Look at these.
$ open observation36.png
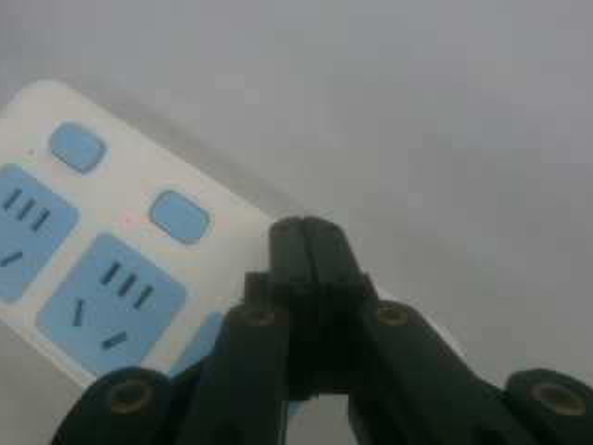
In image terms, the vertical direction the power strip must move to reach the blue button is up.
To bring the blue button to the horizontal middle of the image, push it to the right.
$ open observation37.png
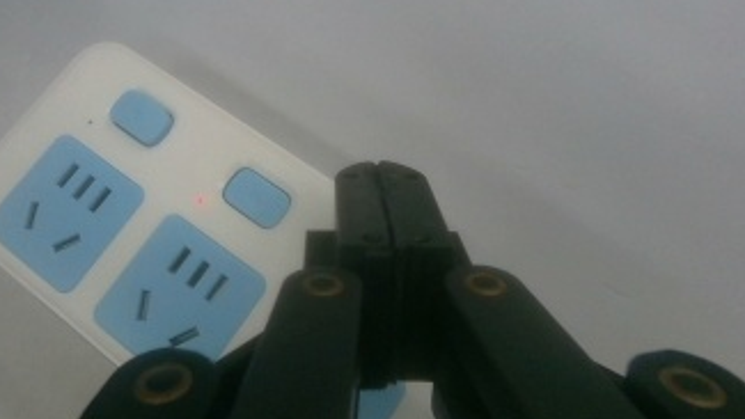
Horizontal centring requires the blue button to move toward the right.
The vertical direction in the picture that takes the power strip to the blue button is up.
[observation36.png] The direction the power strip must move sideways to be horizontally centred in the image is right.
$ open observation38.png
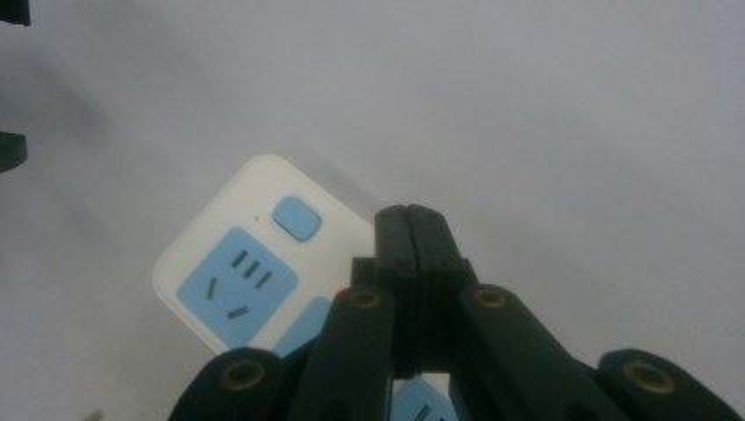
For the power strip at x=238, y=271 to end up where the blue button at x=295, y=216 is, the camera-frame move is 0.021 meters right, 0.020 meters up and 0.004 meters forward.
